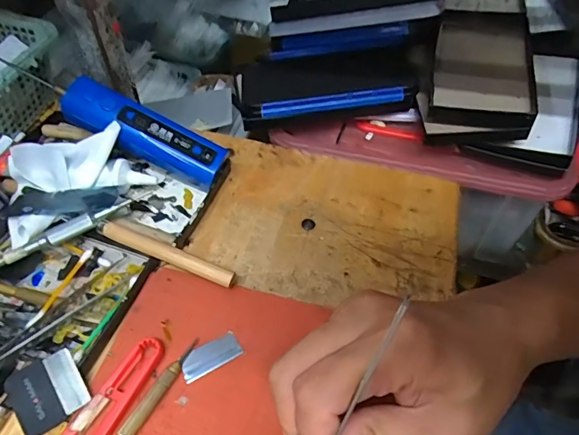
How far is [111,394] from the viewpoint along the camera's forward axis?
267 millimetres

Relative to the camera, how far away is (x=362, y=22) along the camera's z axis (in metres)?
0.453

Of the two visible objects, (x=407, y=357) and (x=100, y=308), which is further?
(x=100, y=308)

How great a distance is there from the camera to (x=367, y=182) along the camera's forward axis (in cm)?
39.1

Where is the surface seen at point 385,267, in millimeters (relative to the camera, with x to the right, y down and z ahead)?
(72, 37, 339)

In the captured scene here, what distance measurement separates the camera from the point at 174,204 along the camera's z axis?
366 millimetres

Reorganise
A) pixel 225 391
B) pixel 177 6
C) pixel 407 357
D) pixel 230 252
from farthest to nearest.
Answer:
pixel 177 6
pixel 230 252
pixel 225 391
pixel 407 357

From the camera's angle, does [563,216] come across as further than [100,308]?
Yes

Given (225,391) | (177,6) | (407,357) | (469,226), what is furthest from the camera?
(177,6)

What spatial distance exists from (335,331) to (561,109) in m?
0.394

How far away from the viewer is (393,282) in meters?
0.332

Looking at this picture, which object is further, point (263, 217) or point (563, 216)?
point (563, 216)

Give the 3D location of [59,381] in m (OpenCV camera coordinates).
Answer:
(-0.134, 0.095, 0.265)

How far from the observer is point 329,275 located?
1.096ft

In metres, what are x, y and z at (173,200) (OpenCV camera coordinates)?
(-0.094, -0.014, 0.370)

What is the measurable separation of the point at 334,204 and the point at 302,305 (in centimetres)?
10.0

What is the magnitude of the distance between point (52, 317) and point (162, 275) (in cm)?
7.4

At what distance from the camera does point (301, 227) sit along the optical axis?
0.360m

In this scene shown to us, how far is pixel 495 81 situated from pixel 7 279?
18.15 inches

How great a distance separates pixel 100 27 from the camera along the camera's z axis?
0.335m

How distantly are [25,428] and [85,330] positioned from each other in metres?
0.062

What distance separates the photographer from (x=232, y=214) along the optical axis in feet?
1.205

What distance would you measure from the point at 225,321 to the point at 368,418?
0.131 m
